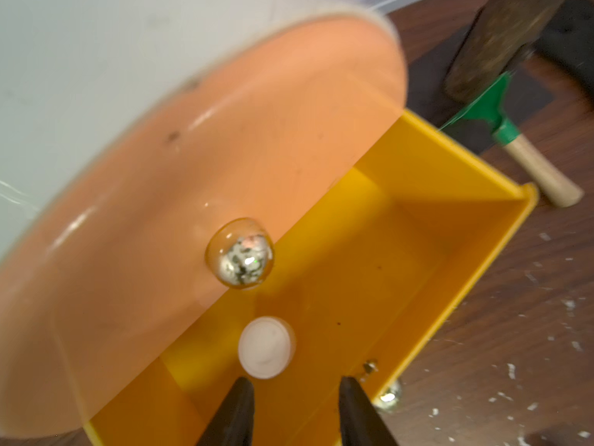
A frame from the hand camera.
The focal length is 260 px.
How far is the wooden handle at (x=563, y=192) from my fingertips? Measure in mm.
353
